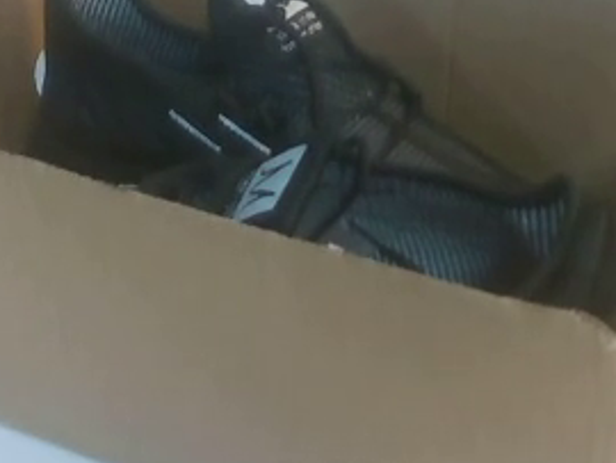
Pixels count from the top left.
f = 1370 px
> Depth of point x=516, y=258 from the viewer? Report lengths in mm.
about 435 mm
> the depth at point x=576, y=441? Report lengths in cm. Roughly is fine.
about 37 cm
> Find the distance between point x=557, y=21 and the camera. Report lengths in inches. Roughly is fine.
about 21 in
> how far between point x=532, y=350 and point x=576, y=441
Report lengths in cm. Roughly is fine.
about 3 cm
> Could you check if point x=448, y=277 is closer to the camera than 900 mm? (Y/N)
Y
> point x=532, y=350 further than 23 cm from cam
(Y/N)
Y
